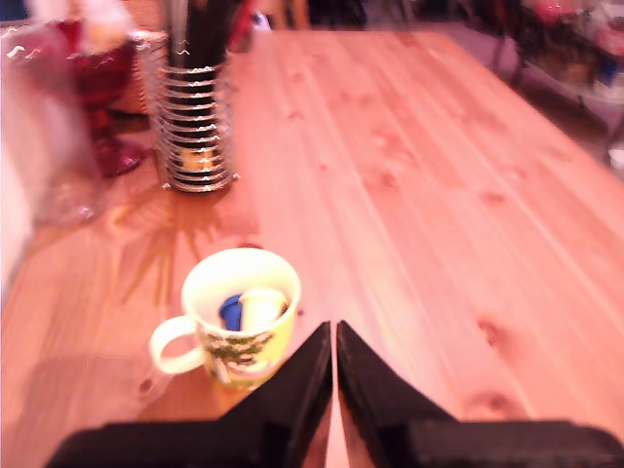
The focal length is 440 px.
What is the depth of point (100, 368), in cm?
34.7
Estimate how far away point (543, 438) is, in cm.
5.4
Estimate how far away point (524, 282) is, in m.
0.456
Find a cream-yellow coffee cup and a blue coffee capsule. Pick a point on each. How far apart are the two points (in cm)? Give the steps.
Cream-yellow coffee cup: pixel (244, 360), depth ≈ 30.7 cm
Blue coffee capsule: pixel (230, 312), depth ≈ 34.7 cm
Gap across the image ≈ 3.2 cm
Depth gap = 34.7 - 30.7 = 4.0 cm
Distance = √(gap across the image² + depth gap²) = √(3.2² + 4.0²) = 5.1 cm
